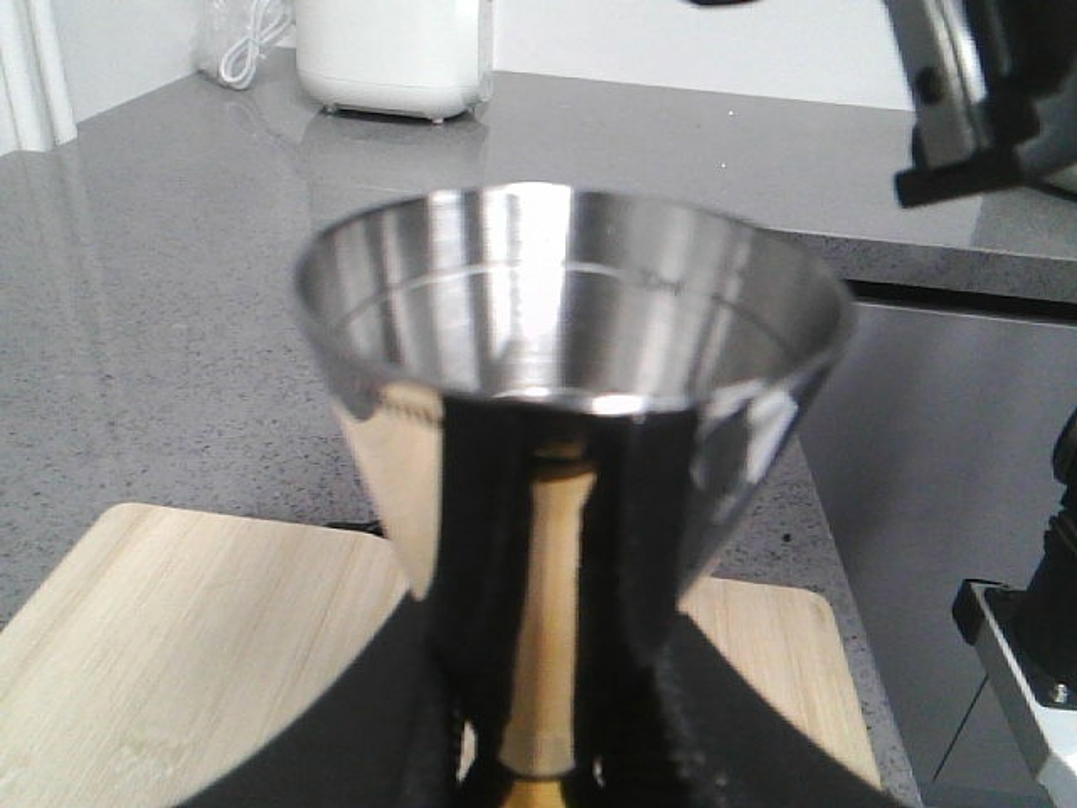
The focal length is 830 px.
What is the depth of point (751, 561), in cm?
35.6
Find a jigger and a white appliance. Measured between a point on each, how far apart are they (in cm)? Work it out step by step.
Jigger: at (569, 371), depth ~ 10.5 cm
White appliance: at (401, 58), depth ~ 88.6 cm
Difference in the image plane ~ 36.4 cm
Depth difference = 88.6 - 10.5 = 78.1 cm
Straight-line distance = sqrt(difference in the image plane**2 + depth difference**2) = sqrt(36.4**2 + 78.1**2) = 86.2 cm
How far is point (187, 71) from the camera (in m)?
1.029
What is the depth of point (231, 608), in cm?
28.7
